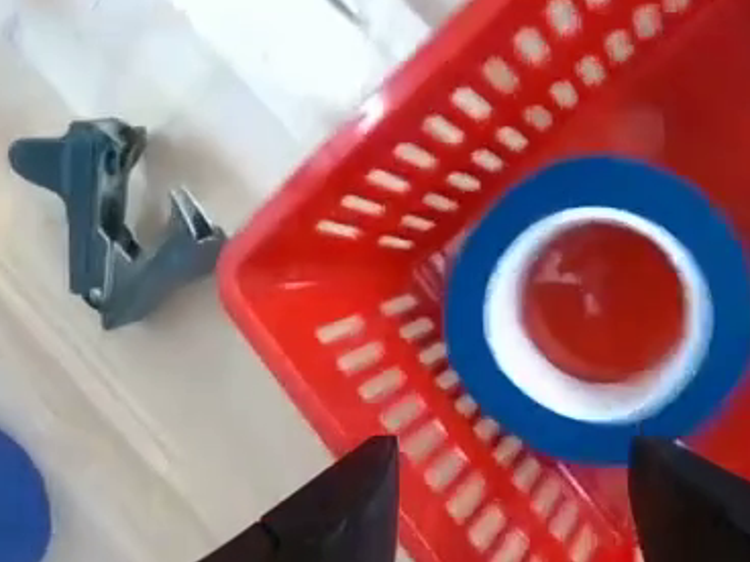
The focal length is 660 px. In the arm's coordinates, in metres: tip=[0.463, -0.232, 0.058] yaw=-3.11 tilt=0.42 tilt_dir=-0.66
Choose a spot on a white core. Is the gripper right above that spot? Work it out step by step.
White core: at (600, 314)
Spot straight below the gripper: (545, 433)
Error right in the image ≈ 0.007 m
Error up in the image ≈ 0.022 m
Image right, in the arm's axes = (cos(yaw), sin(yaw)) = (cos(-3.11), sin(-3.11)) = (-1.000, -0.032)
Image up, in the arm's axes = (-sin(yaw), cos(yaw)) = (0.032, -1.000)
Move = error right × image right + error up × image up = 0.007 × (-1.000, -0.032) + 0.022 × (0.032, -1.000) = (-0.006, -0.022) m
Goal = tip + move = (0.463, -0.232) + (-0.006, -0.022) = (0.457, -0.254) m
Length of the move = √((-0.006)² + (-0.022)²) = 0.023 m
Lined up (within 0.02 m)? 0.023 ≥ 0.02, so no
